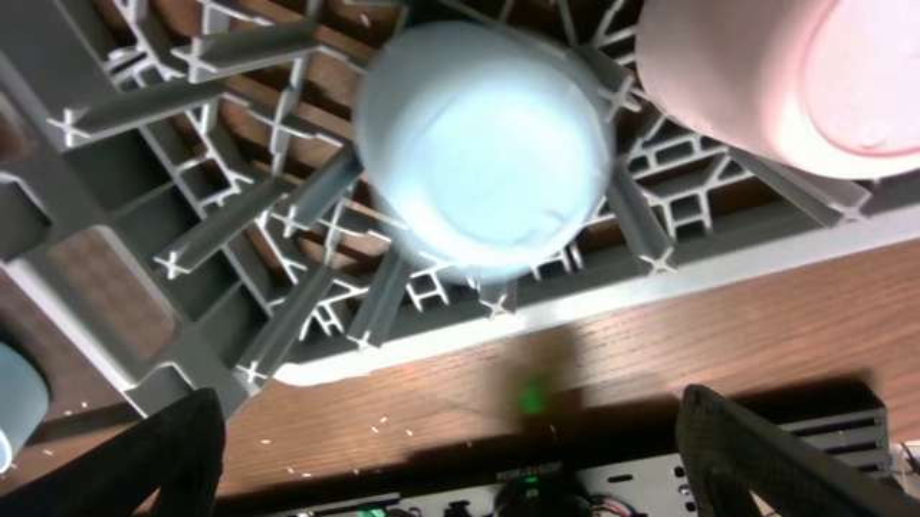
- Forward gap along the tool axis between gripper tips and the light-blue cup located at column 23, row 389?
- 18.6 centimetres.
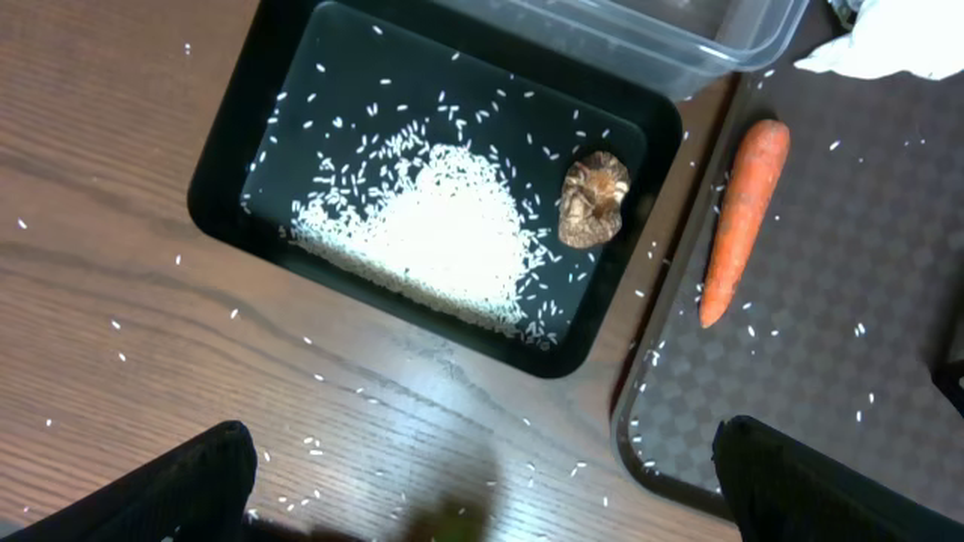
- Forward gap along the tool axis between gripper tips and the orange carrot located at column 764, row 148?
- 23.3 centimetres.
